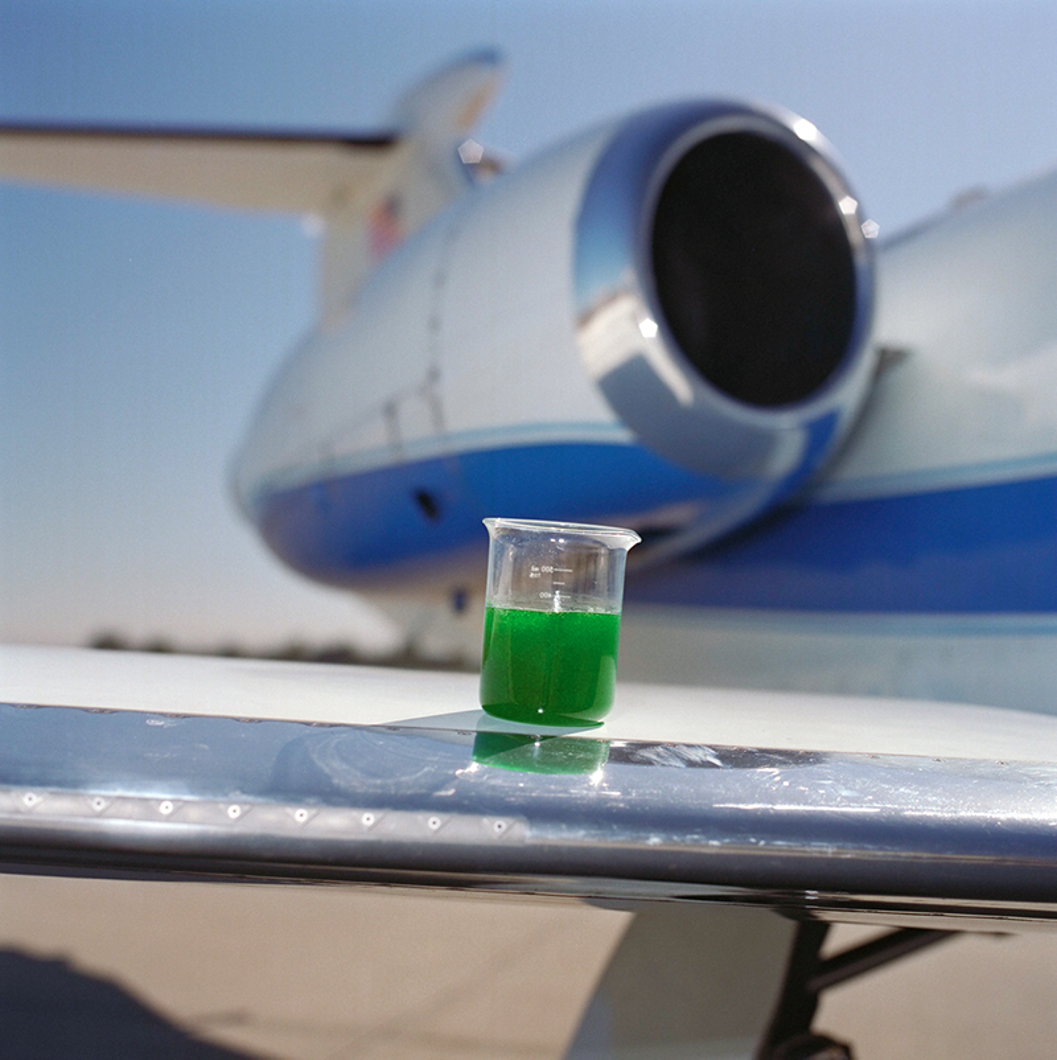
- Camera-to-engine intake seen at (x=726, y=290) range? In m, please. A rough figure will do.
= 4.2
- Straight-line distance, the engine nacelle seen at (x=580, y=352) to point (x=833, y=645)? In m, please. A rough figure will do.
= 1.0
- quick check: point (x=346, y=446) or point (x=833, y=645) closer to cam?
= point (x=833, y=645)
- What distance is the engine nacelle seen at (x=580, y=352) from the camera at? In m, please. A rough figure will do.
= 4.0
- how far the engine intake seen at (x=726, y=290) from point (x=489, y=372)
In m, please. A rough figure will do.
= 0.7
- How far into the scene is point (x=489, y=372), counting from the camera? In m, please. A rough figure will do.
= 4.3
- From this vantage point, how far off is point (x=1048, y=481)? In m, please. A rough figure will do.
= 3.7
